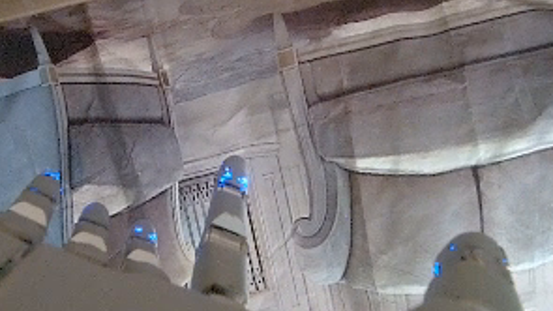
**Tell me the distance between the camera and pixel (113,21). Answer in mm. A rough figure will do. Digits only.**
582

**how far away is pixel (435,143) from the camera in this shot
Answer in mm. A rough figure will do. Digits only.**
586

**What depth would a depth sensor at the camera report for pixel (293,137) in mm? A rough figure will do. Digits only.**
609

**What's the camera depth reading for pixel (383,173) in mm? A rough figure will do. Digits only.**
589

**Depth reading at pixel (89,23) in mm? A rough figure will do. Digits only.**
576

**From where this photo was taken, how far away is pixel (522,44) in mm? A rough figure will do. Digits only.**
622

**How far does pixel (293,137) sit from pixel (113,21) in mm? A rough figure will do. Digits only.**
305

